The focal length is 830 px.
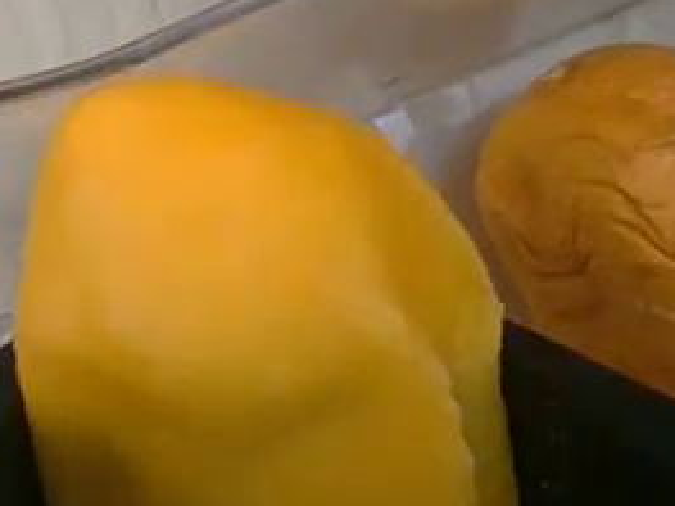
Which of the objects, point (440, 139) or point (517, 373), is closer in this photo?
point (517, 373)

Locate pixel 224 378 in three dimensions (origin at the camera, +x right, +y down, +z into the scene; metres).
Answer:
(-0.010, 0.011, 0.076)

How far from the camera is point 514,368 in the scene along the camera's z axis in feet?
0.31

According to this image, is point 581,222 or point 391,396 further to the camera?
point 581,222

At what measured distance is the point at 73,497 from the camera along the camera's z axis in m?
0.08

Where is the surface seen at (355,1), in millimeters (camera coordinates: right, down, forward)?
(3, -50, 165)

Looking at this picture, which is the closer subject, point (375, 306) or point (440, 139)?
point (375, 306)

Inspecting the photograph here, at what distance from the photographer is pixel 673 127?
0.12 meters

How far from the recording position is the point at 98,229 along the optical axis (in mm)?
78

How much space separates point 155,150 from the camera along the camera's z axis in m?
0.08

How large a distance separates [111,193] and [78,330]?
1.3 cm

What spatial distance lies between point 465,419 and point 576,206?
0.170 ft

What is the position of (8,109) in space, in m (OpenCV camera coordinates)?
(-0.064, -0.028, 0.154)

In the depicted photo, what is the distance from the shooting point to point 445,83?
0.550 ft

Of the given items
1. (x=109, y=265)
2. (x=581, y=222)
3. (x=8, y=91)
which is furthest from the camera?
(x=8, y=91)

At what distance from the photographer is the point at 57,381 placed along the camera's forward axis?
0.08 m

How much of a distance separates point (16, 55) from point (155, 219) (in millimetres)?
96

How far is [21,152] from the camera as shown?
0.15 meters

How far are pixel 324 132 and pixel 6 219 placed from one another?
9.2cm

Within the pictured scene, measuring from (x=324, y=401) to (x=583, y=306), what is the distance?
0.06 metres

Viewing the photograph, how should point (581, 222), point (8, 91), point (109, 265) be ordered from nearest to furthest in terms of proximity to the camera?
point (109, 265), point (581, 222), point (8, 91)

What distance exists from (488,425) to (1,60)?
0.385 feet

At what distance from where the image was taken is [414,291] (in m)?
0.08
